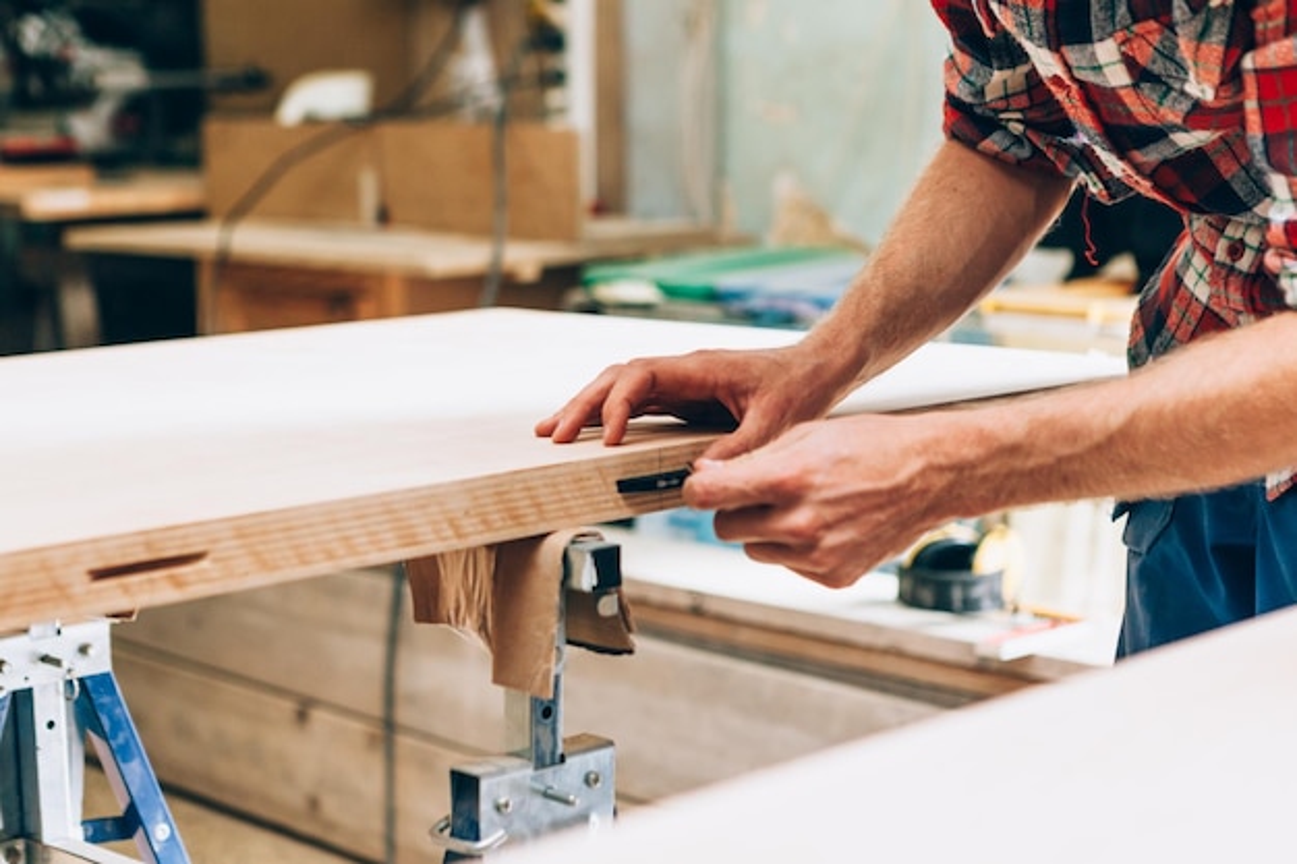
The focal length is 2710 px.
Operator: Report the depth value at the workbench located at (371, 268). I need it in m.
Robot: 4.59 metres.
